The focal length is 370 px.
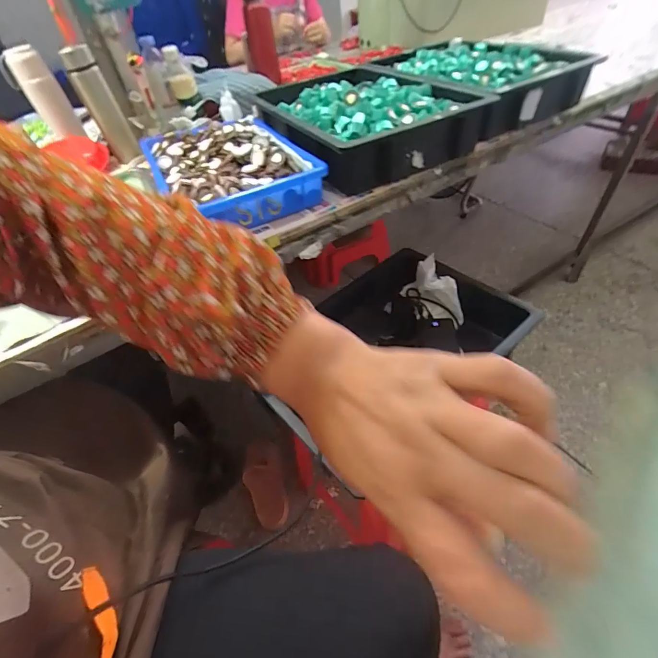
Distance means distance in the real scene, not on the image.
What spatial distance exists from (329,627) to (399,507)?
1.100ft

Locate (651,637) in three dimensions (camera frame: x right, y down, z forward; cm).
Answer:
(13.8, 13.2, 15.8)

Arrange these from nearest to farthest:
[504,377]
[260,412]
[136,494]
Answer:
1. [504,377]
2. [136,494]
3. [260,412]

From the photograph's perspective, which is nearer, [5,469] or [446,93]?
[5,469]

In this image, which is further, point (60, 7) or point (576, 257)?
point (576, 257)

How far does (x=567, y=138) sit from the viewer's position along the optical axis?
7.420 feet

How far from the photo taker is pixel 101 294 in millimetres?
214

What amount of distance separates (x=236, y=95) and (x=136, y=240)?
0.950 metres

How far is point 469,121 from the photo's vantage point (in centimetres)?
64.2

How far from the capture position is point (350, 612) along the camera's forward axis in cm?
39.3

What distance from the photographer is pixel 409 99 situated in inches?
28.18

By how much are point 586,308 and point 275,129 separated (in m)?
1.381

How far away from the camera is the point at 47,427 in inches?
19.88

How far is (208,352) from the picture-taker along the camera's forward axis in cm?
21.5

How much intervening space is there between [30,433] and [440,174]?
788 millimetres

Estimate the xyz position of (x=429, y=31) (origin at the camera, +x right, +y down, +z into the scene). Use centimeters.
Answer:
(44.7, -131.7, 163.1)

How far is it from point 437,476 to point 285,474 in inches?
38.29

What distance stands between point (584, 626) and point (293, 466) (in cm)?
93.9

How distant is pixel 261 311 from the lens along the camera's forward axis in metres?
0.216

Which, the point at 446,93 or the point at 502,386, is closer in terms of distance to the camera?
the point at 502,386

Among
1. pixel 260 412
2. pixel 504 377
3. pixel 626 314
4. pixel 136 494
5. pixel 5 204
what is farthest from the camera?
pixel 626 314

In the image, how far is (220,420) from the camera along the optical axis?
1227 mm

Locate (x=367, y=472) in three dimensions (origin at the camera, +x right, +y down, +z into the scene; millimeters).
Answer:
(17, 65, 168)
